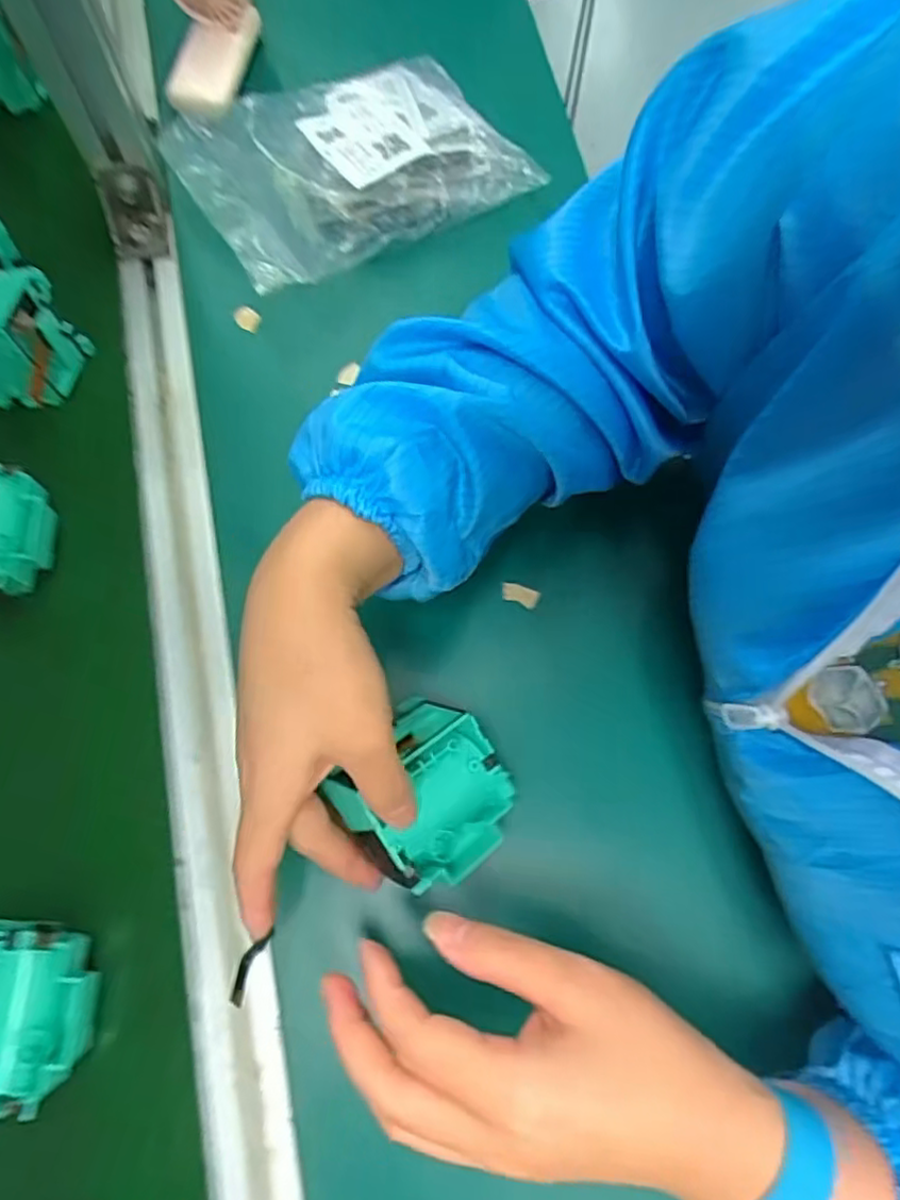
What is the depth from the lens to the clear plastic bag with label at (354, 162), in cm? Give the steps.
Edge pixels: (160, 135), (547, 182)
Actual size across the line of sight ≈ 25.0 cm
Size in pixels = √((547 − 160)² + (182 − 135)²) = 390 px
Focal length ≈ 700 px
Distance = focal length × actual size ÷ size in pixels = 700 × 25.0 ÷ 390 = 44.9 cm
